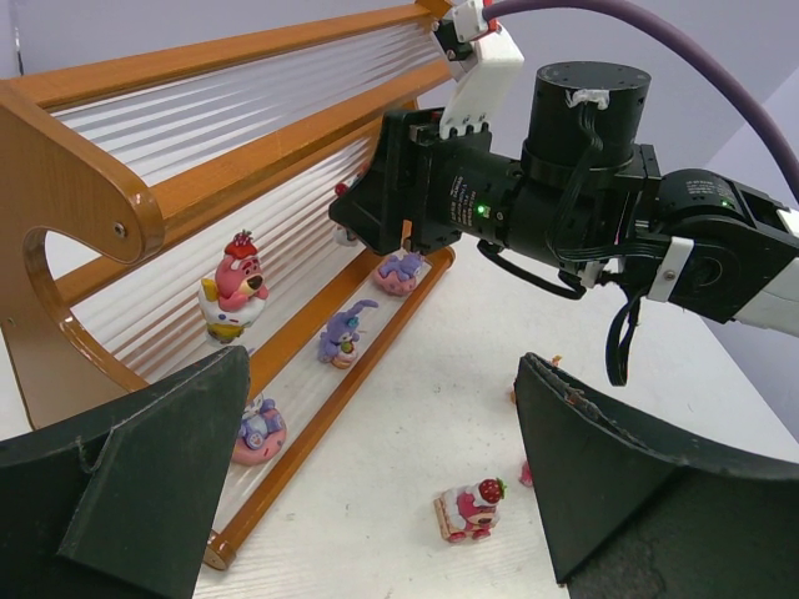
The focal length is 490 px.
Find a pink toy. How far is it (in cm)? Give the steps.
Location: (262, 433)
Edges: (253, 465), (271, 400)
Size in the image = √((271 − 253)² + (465 − 400)²) = 67 px
True size ≈ 5.7 cm
Depth = focal length × true size / size in the image = 490 × 5.7 / 67 = 41.7 cm
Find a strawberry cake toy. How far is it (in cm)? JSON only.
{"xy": [467, 514], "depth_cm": 43.8}
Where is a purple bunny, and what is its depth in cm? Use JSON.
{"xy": [340, 336], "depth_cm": 51.4}
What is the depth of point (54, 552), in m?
0.067
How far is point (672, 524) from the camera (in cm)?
6.4
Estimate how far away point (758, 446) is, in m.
0.734
